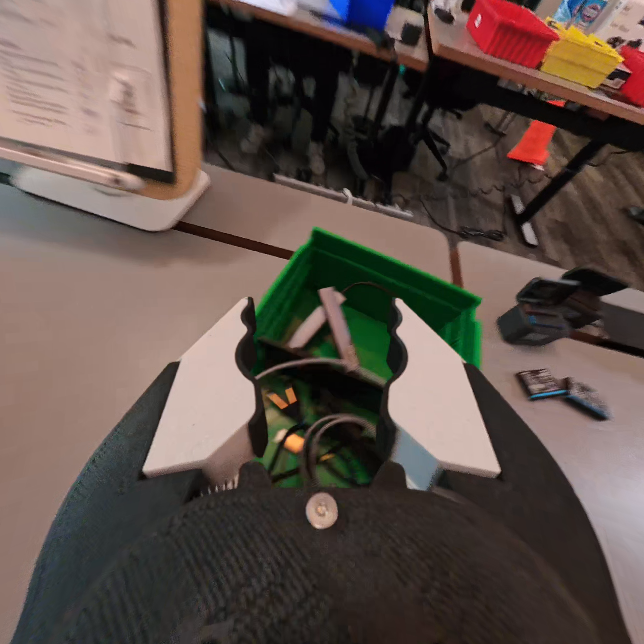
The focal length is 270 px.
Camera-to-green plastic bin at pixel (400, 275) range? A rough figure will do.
32 centimeters
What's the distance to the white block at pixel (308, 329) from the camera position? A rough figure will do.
33 centimeters
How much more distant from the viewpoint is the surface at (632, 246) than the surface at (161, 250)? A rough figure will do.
174 centimeters
